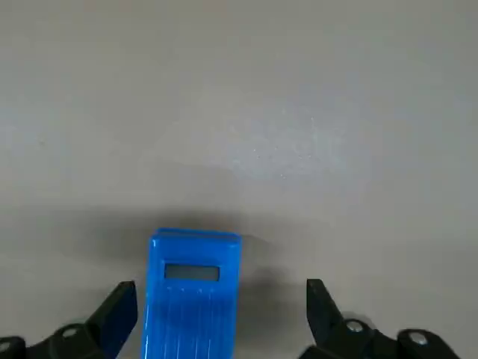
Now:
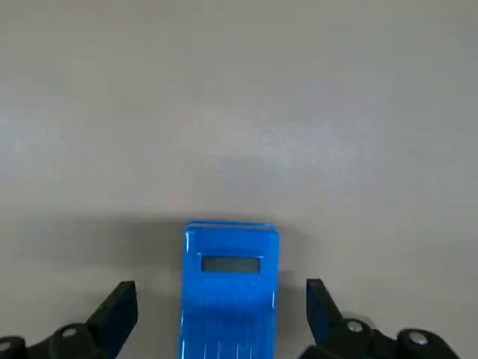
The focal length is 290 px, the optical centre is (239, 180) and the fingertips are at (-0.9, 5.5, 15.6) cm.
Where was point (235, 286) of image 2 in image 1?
[195, 292]
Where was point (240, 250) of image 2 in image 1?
[201, 259]
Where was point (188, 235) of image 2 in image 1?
[154, 242]
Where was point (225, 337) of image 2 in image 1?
[186, 338]
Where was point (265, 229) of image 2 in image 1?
[226, 239]
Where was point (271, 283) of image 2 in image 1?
[231, 290]
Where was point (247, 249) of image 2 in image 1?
[208, 258]
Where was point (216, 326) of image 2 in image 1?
[178, 328]
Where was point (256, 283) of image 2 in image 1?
[216, 290]
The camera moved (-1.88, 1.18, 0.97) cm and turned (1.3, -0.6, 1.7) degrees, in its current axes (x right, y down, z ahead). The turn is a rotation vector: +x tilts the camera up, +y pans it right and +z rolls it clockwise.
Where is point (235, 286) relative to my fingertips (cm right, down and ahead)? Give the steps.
Same point in image 1: (195, 292)
Lens distortion: small
Without the rotation = (195, 292) rotated by (-1.3, 0.6, -1.7) degrees = (201, 301)
Shift in x = 201 − 235 = -34 px
Pixels from centre = 201 − 239 = -38 px
Depth = (focal length × move right − pixels from centre × move ahead) ÷ shift = (290 × (-1.88) − (-38) × 0.97) ÷ (-34) = (-545.2 − (-36.86)) ÷ (-34) = -508.34 ÷ (-34) = 15.0 cm
Right of the camera = (x − centre x) × depth ÷ focal length = (235 − 239) × 15.0 ÷ 290 = -0.2 cm
Down from the camera = (y − centre y) × depth ÷ focal length = (286 − 180) × 15.0 ÷ 290 = 5.5 cm
From the fingertips = (right, down, depth) − fingertips = (-0.2, 5.5, 15.0) − (-0.9, 5.5, 15.6) = (0.7, 0.0, -0.6) cm
Is that point where the fingertips would close? yes
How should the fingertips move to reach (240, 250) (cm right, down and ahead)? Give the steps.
Same point in image 1: (201, 259)
Lens distortion: small
Without the rotation = (201, 259) rotated by (-1.3, 0.6, -1.7) degrees = (206, 267)
Shift in x = 206 − 240 = -34 px
Pixels from centre = 206 − 239 = -33 px
Depth = (focal length × move right − pixels from centre × move ahead) ÷ shift = (290 × (-1.88) − (-33) × 0.97) ÷ (-34) = (-545.2 − (-32.01)) ÷ (-34) = -513.19 ÷ (-34) = 15.1 cm
Right of the camera = (x − centre x) × depth ÷ focal length = (240 − 239) × 15.1 ÷ 290 = 0.1 cm
Down from the camera = (y − centre y) × depth ÷ focal length = (250 − 180) × 15.1 ÷ 290 = 3.6 cm
From the fingertips = (right, down, depth) − fingertips = (0.1, 3.6, 15.1) − (-0.9, 5.5, 15.6) = (1.0, -1.9, -0.5) cm
Is that point where the fingertips would close? no
